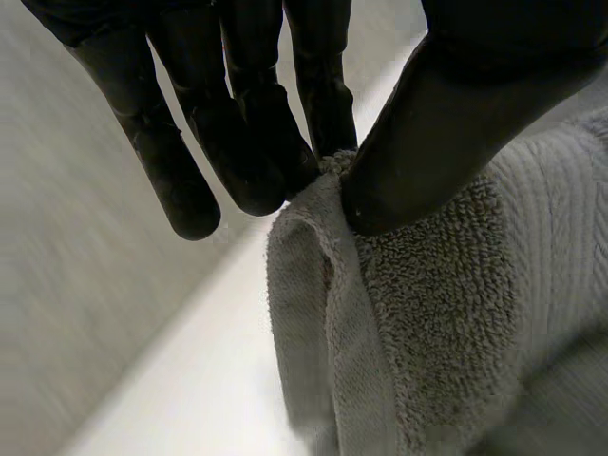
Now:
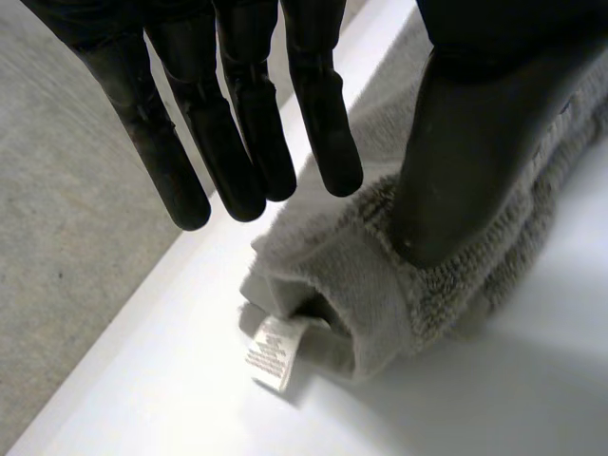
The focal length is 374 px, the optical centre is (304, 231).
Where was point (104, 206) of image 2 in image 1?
[137, 246]
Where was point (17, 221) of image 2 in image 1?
[53, 259]
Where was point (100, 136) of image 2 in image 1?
[139, 176]
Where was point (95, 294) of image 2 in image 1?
[122, 336]
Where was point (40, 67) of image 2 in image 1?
[89, 109]
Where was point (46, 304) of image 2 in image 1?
[72, 345]
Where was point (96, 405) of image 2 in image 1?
out of view
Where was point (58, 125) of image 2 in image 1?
[101, 165]
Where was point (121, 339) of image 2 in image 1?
[151, 387]
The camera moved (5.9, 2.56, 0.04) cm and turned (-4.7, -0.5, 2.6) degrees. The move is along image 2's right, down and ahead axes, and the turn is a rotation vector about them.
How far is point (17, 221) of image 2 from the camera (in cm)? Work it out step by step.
Same point in image 1: (53, 259)
Lens distortion: small
With the camera's turn undone = (53, 259) rotated by (4.7, 0.5, -2.6) degrees = (60, 239)
Disparity in x = 60 − 17 = 43 px
Pixels from centre = 60 − 304 = -244 px
Depth = (focal length × move right − pixels from centre × move ahead) ÷ disparity = (374 × 5.9 − (-244) × 0.04) ÷ 43 = (2206.6 − (-9.76)) ÷ 43 = 2216.36 ÷ 43 = 51.5 cm
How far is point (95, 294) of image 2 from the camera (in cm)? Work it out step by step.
Same point in image 1: (122, 336)
Lens distortion: small
With the camera's turn undone = (122, 336) rotated by (4.7, 0.5, -2.6) degrees = (134, 311)
Disparity in x = 134 − 95 = 39 px
Pixels from centre = 134 − 304 = -170 px
Depth = (focal length × move right − pixels from centre × move ahead) ÷ disparity = (374 × 5.9 − (-170) × 0.04) ÷ 39 = (2206.6 − (-6.8)) ÷ 39 = 2213.4 ÷ 39 = 56.8 cm
